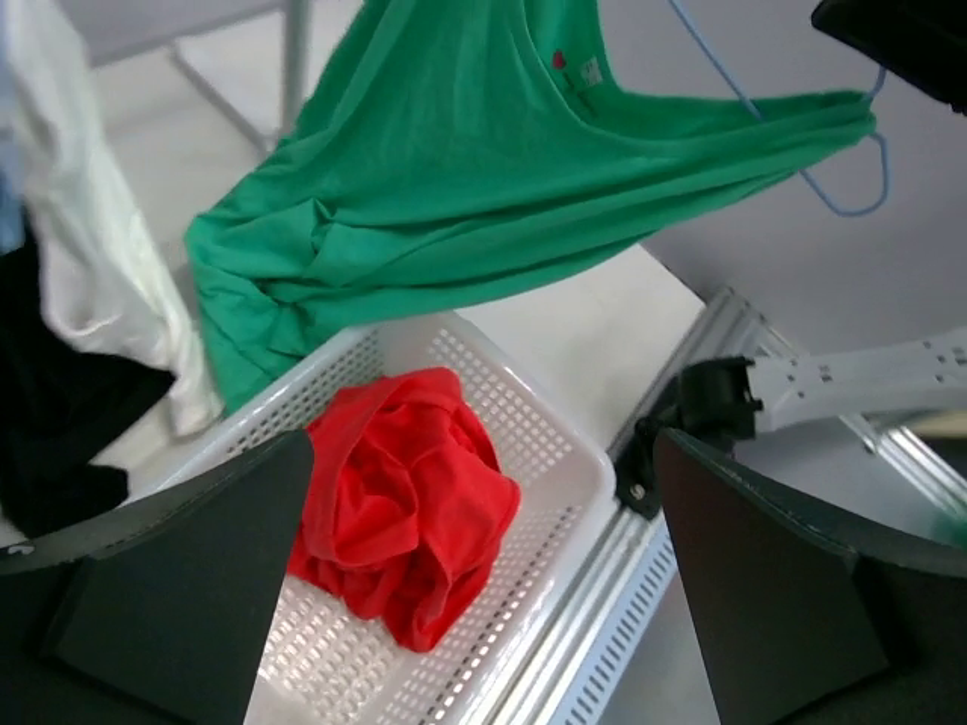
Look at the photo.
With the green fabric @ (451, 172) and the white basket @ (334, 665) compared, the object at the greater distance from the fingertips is the white basket.
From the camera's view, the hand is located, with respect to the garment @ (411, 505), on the right.
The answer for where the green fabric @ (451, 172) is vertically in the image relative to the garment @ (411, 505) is up.
